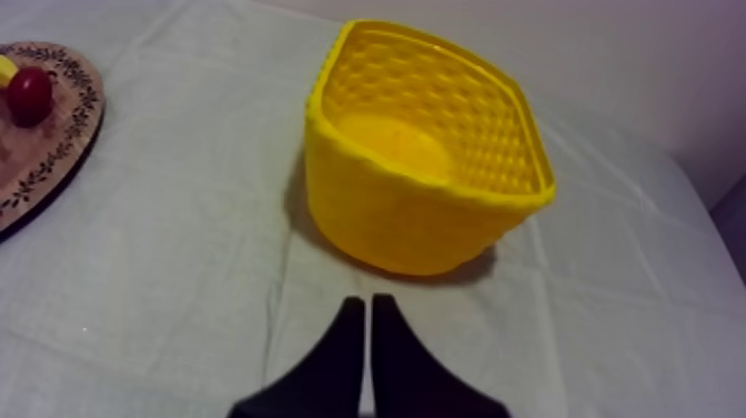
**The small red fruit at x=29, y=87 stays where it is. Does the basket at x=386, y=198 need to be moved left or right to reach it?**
left

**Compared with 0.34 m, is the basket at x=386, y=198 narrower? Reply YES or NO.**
YES

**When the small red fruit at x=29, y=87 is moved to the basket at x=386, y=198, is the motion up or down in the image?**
down

